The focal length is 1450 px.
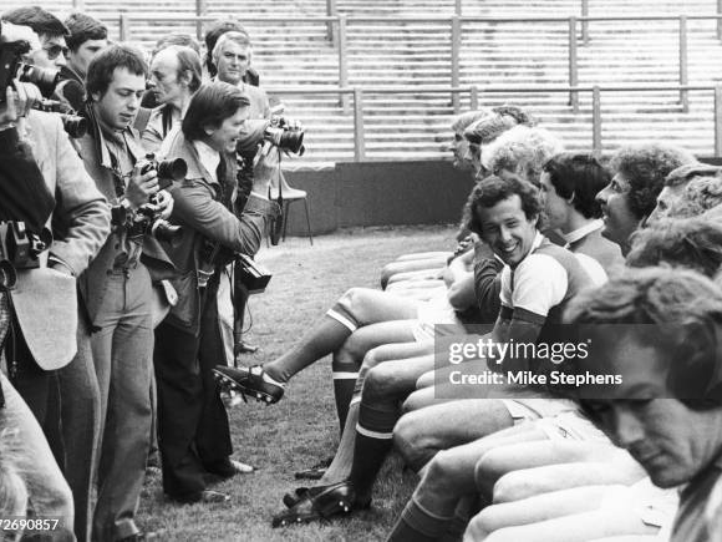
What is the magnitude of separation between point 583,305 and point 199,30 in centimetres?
1604

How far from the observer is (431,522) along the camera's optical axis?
4413mm

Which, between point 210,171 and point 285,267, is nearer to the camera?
point 210,171

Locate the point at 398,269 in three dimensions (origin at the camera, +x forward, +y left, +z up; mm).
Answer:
(8445, -221, 7)

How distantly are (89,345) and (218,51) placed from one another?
12.3 ft

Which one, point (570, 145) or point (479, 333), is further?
point (570, 145)

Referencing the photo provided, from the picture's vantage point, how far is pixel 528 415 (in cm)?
465

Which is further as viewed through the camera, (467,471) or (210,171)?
(210,171)

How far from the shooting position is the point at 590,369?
99.5 inches

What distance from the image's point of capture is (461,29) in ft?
64.3

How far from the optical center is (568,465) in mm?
3881

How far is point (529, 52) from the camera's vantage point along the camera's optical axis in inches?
763

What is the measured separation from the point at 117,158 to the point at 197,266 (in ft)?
3.04

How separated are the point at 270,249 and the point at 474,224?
8.35 m

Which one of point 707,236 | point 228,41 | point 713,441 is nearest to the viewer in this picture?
point 713,441

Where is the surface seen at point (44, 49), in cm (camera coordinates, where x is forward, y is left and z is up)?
(558, 122, 85)

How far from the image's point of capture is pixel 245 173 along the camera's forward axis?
683 cm

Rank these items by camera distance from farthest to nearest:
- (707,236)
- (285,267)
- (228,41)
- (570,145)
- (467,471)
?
(570,145)
(285,267)
(228,41)
(467,471)
(707,236)

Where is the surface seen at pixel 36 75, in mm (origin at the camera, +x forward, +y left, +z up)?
(4707, 1053, 634)

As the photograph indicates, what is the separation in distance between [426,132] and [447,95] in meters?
0.76

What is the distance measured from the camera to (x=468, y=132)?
22.8ft

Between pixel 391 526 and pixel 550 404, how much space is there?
3.24 feet

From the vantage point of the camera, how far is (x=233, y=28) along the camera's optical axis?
27.9 feet
